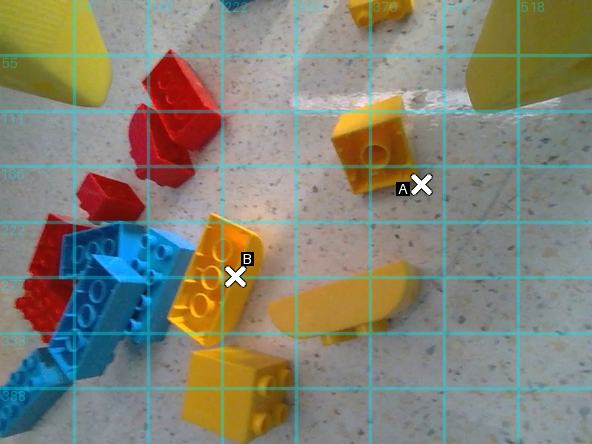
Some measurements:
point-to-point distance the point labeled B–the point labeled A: 10 centimetres
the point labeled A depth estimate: 17 centimetres
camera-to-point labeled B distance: 18 centimetres
